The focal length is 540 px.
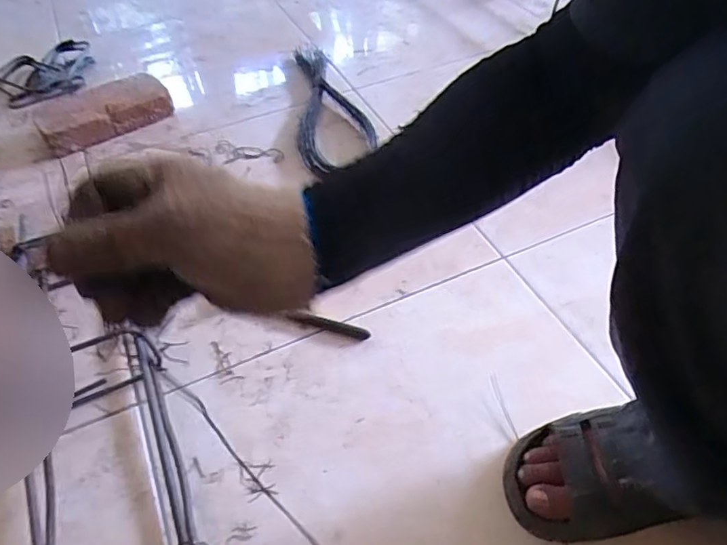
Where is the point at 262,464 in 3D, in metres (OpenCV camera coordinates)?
(-0.107, 0.205, 0.580)

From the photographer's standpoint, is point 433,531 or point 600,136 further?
point 433,531

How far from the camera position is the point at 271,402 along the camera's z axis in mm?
630

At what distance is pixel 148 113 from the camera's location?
970 mm

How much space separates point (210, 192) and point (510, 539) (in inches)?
17.22

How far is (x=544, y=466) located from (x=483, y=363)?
5.89 inches

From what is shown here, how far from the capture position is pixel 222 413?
62.1 cm

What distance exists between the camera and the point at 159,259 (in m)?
0.288

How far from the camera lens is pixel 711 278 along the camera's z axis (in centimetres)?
38.3

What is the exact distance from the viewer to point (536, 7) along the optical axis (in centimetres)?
143.1

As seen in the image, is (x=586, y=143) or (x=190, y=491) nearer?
(x=586, y=143)

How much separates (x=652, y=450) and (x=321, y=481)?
1.042 ft

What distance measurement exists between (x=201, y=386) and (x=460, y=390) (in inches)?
12.05

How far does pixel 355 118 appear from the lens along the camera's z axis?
1.019m

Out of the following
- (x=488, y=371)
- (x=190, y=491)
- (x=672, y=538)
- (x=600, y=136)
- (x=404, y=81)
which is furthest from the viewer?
(x=404, y=81)

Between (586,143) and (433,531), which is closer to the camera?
(586,143)

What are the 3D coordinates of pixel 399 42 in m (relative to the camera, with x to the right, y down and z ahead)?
(0.086, -0.547, 1.289)

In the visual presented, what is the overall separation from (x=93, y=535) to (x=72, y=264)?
0.392 m

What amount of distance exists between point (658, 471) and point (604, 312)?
0.843 ft

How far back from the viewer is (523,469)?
54.2 centimetres

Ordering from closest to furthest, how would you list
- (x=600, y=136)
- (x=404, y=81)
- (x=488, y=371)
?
1. (x=600, y=136)
2. (x=488, y=371)
3. (x=404, y=81)

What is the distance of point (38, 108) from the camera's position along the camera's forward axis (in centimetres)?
100.3

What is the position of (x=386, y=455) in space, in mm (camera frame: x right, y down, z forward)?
(25, 196, 580)
